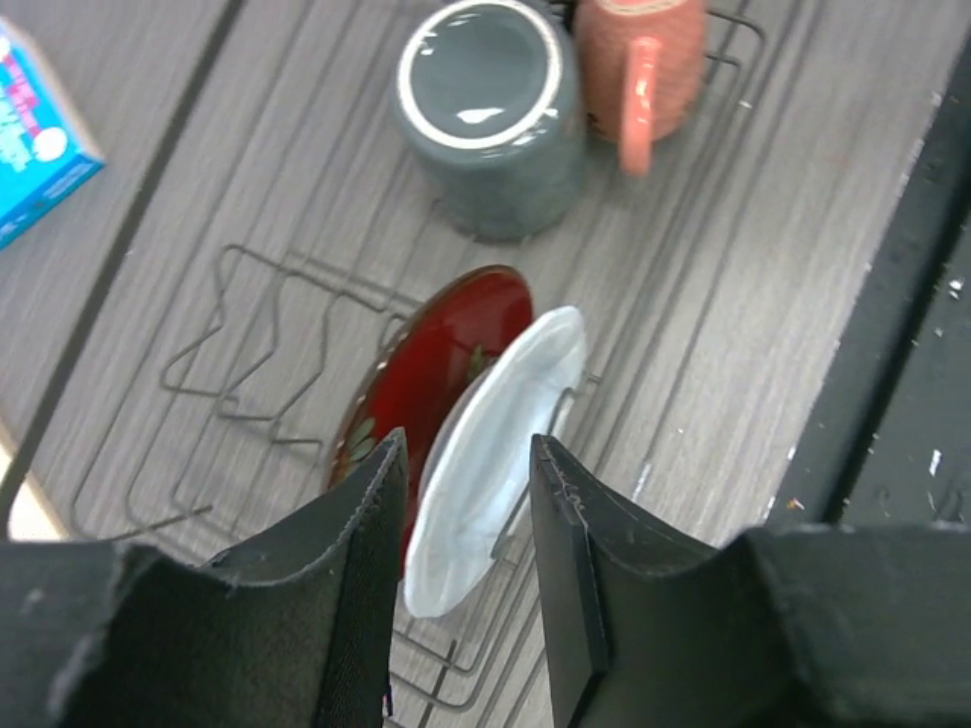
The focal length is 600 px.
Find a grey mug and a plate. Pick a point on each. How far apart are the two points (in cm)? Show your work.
Grey mug: at (487, 105), depth ≈ 25.2 cm
Plate: at (477, 481), depth ≈ 24.7 cm
Gap across the image ≈ 15.9 cm
Depth gap = 25.2 - 24.7 = 0.5 cm
Total distance = √(gap across the image² + depth gap²) = √(15.9² + 0.5²) = 15.9 cm
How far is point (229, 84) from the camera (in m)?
0.407
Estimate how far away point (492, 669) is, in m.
0.331
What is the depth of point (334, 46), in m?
0.395
